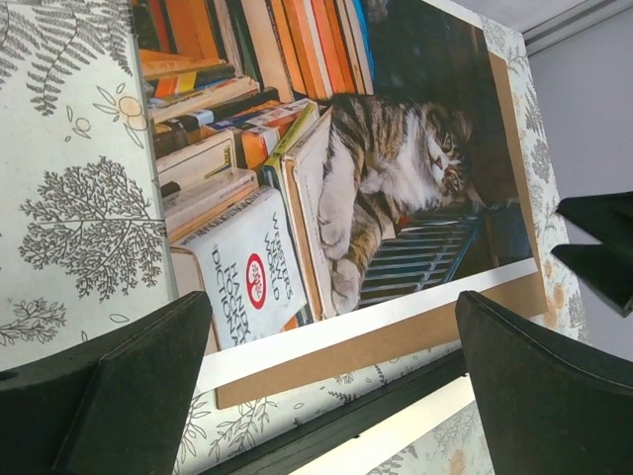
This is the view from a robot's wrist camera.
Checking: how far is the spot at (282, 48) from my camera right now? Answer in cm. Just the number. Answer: 28.0
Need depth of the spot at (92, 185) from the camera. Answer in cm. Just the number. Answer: 19.6
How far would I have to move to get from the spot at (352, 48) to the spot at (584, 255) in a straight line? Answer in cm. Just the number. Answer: 28.4
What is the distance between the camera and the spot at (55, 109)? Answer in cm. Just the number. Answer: 19.2
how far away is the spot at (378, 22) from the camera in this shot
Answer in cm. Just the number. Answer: 35.1
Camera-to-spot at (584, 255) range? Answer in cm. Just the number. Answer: 38.6
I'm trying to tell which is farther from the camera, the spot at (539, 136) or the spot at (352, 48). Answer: spot at (539, 136)
